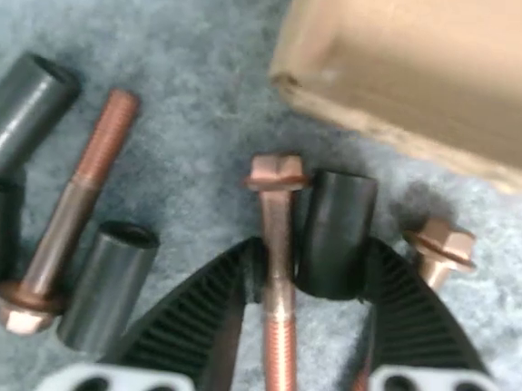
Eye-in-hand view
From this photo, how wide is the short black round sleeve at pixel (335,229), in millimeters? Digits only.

18

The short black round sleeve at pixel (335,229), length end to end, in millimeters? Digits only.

35

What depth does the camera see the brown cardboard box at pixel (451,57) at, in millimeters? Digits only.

117

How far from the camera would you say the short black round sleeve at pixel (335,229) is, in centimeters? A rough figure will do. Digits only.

11

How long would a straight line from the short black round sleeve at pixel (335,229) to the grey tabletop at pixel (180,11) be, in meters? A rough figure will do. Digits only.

0.08

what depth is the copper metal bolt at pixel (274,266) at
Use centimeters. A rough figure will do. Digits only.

12

